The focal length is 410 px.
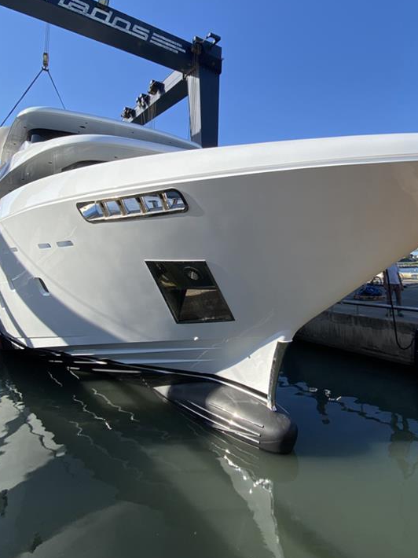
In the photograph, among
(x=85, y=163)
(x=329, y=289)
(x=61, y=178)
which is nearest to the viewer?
(x=329, y=289)

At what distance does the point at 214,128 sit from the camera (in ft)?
41.3

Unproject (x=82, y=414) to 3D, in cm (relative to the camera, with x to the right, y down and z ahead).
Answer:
(-173, 184, 612)

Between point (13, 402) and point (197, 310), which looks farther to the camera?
point (13, 402)

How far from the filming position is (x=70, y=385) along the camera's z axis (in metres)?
7.54

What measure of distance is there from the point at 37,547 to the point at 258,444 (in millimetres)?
2259

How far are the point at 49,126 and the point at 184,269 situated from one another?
15.3ft

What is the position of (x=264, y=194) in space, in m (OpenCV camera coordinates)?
(0.54, -0.82, 3.88)

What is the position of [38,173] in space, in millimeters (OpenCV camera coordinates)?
(-2814, -1776, 6920)

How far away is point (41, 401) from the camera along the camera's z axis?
6.84 meters

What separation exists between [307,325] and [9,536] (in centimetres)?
780

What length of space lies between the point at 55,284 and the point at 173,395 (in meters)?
2.21

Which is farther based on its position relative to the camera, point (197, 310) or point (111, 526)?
point (197, 310)

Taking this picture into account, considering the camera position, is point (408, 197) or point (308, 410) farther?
point (308, 410)

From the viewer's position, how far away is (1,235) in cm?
696

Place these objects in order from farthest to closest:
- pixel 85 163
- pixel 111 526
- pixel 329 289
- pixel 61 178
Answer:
pixel 85 163, pixel 61 178, pixel 329 289, pixel 111 526

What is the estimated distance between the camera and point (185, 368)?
558 centimetres

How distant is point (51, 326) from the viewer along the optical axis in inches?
256

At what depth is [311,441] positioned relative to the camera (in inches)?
195

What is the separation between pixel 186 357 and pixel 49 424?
2026mm

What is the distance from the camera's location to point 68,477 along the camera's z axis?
4.37 metres

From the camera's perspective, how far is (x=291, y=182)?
373 cm

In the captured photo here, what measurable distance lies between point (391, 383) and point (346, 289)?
11.7 feet
